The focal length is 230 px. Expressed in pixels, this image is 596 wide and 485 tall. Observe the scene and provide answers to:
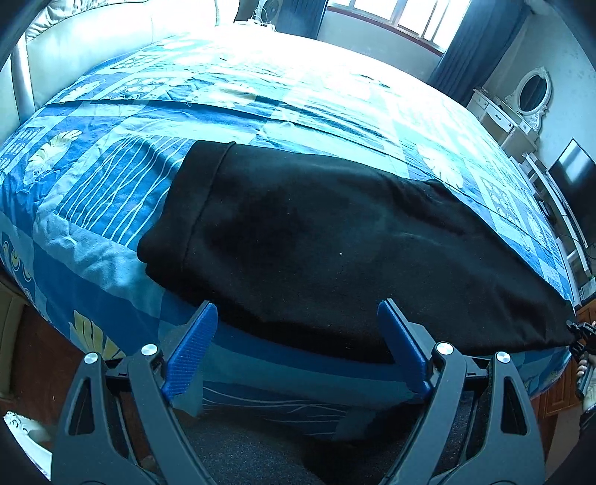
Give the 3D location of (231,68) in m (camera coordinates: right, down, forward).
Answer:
(-0.164, -0.423, 0.432)

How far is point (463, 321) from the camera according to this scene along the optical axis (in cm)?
16.2

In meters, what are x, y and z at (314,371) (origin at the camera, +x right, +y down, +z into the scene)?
(0.012, 0.096, 0.149)

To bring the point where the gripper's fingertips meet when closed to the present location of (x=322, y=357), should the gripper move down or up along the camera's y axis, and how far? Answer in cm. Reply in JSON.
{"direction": "down", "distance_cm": 4.9}

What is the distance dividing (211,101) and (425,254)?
382 mm

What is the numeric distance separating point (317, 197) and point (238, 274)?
0.088m

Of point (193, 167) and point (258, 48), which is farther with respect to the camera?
point (258, 48)

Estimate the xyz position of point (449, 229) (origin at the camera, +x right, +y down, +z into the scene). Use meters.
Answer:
(0.186, -0.014, 0.238)

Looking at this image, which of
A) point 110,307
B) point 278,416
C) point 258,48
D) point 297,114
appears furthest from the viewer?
point 258,48

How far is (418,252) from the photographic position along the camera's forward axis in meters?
0.191

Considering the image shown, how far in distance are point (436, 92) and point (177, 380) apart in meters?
1.655

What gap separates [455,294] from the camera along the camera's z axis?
17.6 cm

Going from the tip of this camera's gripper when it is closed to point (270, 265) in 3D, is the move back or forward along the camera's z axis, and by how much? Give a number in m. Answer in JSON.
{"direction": "forward", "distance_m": 0.020}

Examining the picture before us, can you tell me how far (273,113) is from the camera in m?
0.319

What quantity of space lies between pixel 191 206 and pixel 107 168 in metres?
0.163

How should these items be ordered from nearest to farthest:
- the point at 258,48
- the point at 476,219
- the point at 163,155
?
the point at 163,155
the point at 476,219
the point at 258,48

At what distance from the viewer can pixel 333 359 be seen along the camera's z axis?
5.95 inches

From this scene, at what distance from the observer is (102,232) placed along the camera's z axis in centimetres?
15.3

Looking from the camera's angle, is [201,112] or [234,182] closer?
[234,182]

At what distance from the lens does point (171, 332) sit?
7.9 centimetres

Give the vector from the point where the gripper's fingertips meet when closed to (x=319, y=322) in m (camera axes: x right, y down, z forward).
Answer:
(0.014, 0.017, 0.009)

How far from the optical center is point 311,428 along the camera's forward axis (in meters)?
0.187

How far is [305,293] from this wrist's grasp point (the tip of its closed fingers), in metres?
0.017

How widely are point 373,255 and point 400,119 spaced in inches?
17.64

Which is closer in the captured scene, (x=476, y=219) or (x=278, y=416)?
(x=278, y=416)

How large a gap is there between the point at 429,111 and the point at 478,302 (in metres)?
0.739

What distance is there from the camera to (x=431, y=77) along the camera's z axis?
6.747 ft
